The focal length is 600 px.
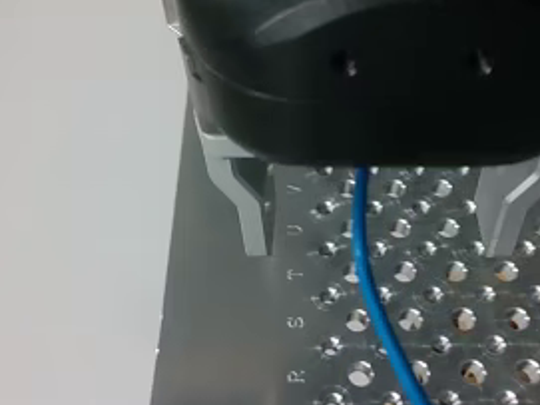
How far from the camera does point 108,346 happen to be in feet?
0.762

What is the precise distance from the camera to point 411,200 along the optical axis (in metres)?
0.251

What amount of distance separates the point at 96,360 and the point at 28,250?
0.060m

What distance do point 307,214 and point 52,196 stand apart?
0.372ft

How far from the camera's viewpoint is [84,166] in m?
0.286

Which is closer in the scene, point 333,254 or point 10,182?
point 333,254

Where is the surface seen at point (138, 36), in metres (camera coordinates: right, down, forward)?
(-0.071, -0.090, 0.340)

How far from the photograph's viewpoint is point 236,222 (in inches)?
9.85

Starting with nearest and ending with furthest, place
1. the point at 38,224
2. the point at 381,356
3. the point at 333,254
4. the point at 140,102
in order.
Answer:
the point at 381,356 → the point at 333,254 → the point at 38,224 → the point at 140,102

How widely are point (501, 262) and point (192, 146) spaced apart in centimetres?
14.1

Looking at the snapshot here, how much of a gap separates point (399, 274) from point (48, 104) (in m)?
0.192

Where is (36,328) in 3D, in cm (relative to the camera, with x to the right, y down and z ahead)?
(-8.7, 4.7, 23.9)

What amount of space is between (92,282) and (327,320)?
0.314ft

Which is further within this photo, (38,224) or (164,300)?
(38,224)

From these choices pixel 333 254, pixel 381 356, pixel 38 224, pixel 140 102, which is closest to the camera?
pixel 381 356

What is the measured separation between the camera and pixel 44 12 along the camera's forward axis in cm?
35.6

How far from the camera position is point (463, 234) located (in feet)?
0.789

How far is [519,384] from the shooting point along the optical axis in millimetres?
206

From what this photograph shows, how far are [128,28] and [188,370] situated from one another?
20.5 cm

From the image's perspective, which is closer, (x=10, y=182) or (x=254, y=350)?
(x=254, y=350)

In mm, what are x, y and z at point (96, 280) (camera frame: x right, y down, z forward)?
(-68, 31, 250)

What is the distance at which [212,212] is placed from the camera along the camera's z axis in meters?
0.253

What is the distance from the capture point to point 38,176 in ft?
0.933
